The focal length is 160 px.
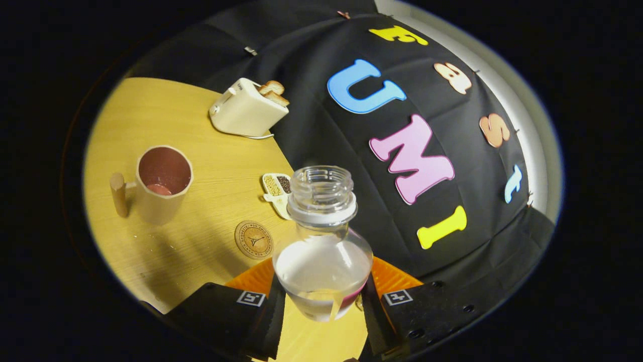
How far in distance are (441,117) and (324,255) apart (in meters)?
0.820

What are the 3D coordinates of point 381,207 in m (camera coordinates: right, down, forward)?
(0.241, 0.098, 0.682)

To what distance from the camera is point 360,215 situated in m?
0.707

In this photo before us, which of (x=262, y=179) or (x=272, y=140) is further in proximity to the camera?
(x=272, y=140)

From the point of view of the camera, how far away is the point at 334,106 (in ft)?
2.098

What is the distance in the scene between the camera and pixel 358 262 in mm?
87

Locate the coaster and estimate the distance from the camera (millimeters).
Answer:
(253, 239), 277 millimeters

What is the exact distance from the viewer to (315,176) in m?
0.088

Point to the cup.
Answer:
[162,183]

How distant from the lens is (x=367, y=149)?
0.650 m

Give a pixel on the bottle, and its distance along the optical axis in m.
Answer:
(322, 242), 0.085 m

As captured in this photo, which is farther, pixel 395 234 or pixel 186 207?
pixel 395 234

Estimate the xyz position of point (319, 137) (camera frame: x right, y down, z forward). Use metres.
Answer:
(-0.027, -0.248, 0.679)

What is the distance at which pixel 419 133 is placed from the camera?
1.937 ft

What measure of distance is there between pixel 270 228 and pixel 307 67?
2.804 feet

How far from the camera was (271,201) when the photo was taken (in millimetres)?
409

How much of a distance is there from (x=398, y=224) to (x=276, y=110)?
2.322 ft

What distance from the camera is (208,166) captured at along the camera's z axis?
0.294m

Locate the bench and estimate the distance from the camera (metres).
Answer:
[201, 166], 0.275 metres

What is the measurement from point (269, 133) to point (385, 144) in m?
0.499

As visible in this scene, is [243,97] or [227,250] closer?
[227,250]
